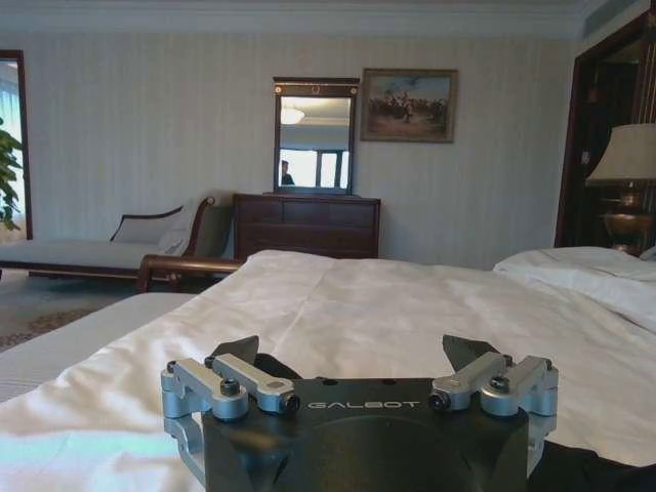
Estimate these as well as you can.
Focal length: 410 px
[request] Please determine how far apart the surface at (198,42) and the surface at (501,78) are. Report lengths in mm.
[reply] My estimate is 2613 mm.
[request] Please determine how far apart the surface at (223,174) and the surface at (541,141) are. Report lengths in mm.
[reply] My estimate is 2758 mm.
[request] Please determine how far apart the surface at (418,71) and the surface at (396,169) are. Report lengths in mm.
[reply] My estimate is 840 mm.
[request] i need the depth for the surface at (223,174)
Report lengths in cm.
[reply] Maybe 361.2 cm.
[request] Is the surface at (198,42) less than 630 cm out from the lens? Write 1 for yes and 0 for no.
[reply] 1
